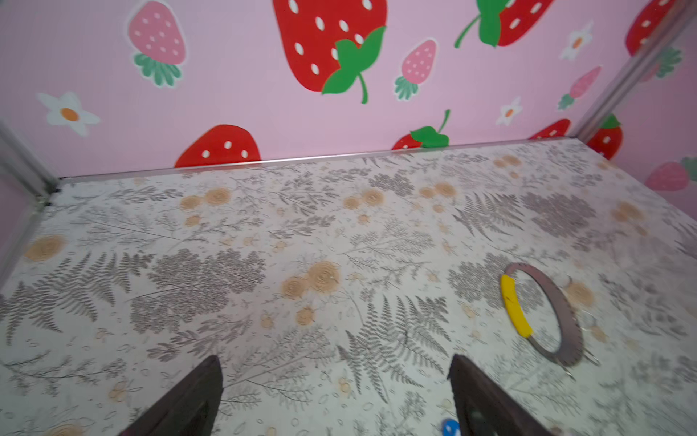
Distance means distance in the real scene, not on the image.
The Euclidean distance from the point at column 210, row 232 to the point at column 349, row 271 measures 21.0 cm.
The Euclidean distance from the point at column 416, row 340 to the point at column 308, row 59 measures 41.9 cm.
The Euclidean distance from the point at column 599, row 396 to the point at column 571, row 150 measures 56.1 cm.
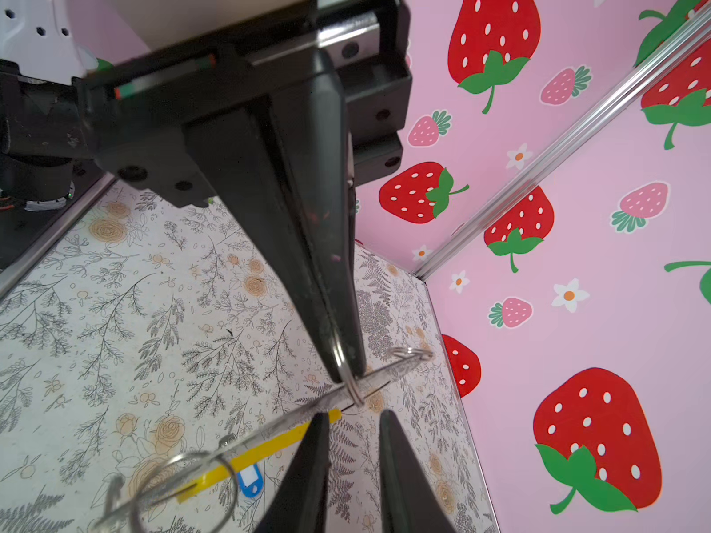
The Euclidean distance from the point at column 95, row 291 to the point at column 18, row 373 measures 9.8 cm.
The Euclidean distance from the point at column 275, row 260 to the point at column 669, row 198 measures 72.0 cm.
The Euclidean distance from the point at column 485, row 206 to the point at column 579, row 308 measures 33.1 cm.
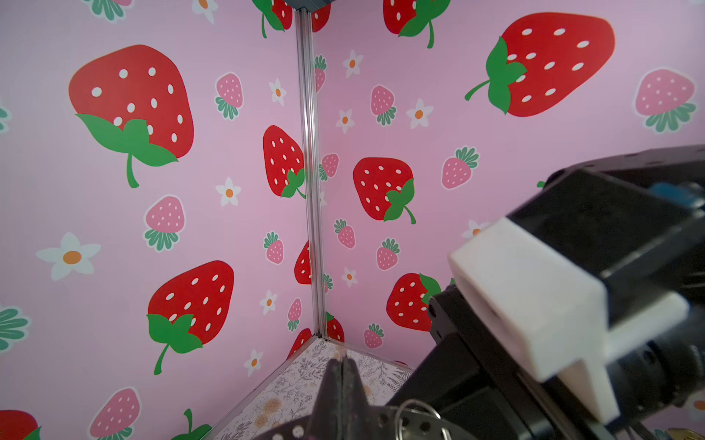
The Euclidean distance from the point at column 152, row 337 to the point at column 420, row 148 measures 68.8 cm.
The Euclidean distance from the point at column 526, row 137 to the point at column 237, row 126 measures 63.4 cm.
The Euclidean distance from the point at column 237, row 135 to the point at column 256, row 306 measures 41.0 cm.
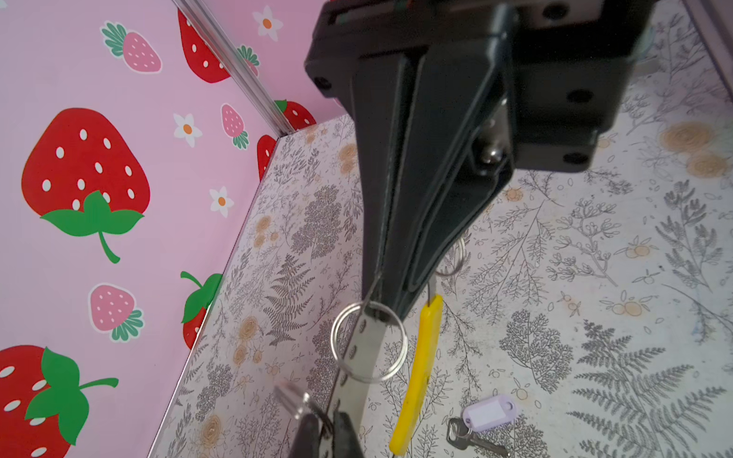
The Euclidean distance from the point at column 355, row 57 to the point at column 4, row 118 measures 54.8 cm.
The Euclidean distance from the point at column 376, row 72 to the point at column 65, row 253 measures 54.3 cm.
The Euclidean distance from the point at column 672, row 323 to the point at column 264, row 82 measures 80.2 cm.
